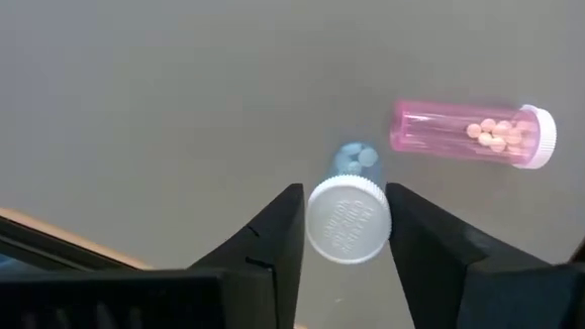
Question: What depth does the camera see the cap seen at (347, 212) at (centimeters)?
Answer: 9.2 cm

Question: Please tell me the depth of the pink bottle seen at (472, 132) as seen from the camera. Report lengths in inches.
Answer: 5.6 in

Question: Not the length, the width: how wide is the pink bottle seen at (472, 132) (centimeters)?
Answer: 2.3 cm

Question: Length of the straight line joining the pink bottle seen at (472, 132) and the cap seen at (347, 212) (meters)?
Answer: 0.080 m

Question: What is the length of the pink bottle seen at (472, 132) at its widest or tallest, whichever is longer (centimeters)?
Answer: 6.6 cm

